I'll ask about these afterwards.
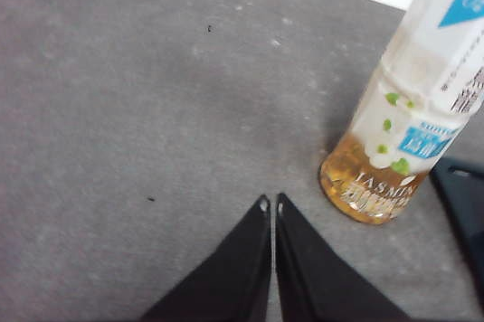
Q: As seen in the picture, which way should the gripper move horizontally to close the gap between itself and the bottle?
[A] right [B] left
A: A
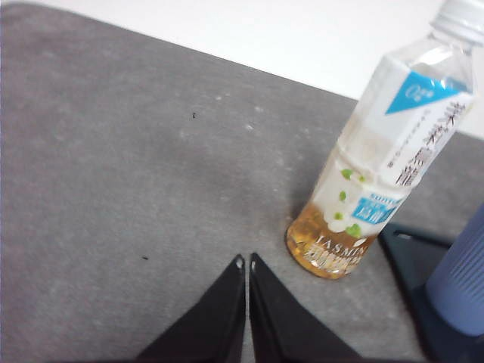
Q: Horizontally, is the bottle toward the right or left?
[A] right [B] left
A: A
